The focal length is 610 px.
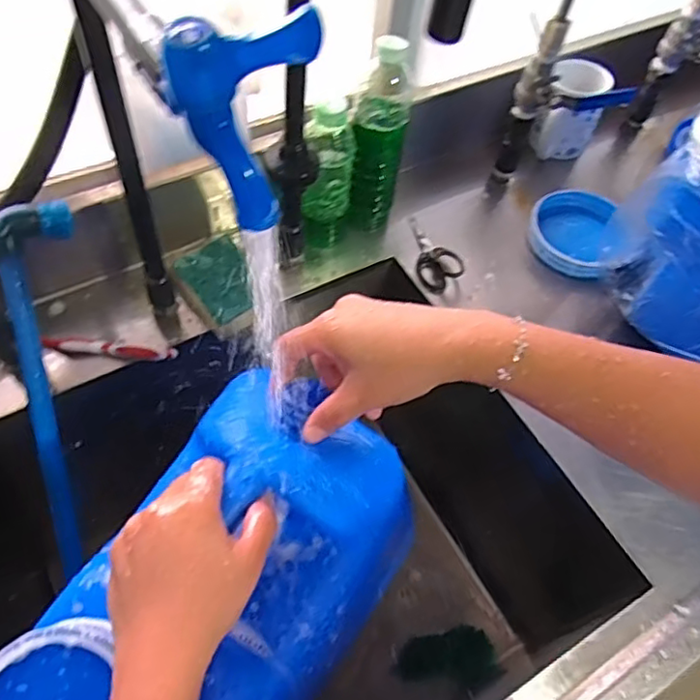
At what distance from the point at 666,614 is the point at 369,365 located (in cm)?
36.7

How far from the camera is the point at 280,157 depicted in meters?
0.565

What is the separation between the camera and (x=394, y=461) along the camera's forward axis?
44.9cm

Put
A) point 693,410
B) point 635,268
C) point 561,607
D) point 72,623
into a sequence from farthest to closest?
1. point 561,607
2. point 635,268
3. point 72,623
4. point 693,410

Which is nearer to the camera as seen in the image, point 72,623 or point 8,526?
point 72,623

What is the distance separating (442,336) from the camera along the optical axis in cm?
35.5

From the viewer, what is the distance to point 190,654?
12.84 inches

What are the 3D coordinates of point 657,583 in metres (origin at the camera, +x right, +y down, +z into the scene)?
(0.268, 0.203, 0.535)

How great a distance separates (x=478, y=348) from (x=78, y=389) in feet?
1.354

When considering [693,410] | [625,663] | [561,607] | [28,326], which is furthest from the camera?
[561,607]

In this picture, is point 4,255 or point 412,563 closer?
point 4,255

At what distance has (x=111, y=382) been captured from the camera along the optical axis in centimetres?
59.9

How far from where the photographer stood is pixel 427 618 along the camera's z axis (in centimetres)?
83.6

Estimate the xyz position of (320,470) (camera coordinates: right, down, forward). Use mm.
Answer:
(-19, 79, 402)

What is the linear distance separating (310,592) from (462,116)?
28.27 inches

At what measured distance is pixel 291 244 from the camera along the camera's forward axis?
0.676m

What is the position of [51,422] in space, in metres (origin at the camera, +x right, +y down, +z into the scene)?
(-0.281, 0.069, 0.578)

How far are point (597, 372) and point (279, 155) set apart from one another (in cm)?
36.0

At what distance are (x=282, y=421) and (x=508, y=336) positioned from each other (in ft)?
0.511

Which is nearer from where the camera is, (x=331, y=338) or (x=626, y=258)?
(x=331, y=338)

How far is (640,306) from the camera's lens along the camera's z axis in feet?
2.118

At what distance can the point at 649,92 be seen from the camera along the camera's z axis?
0.844 m

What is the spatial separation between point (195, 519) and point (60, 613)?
132 mm
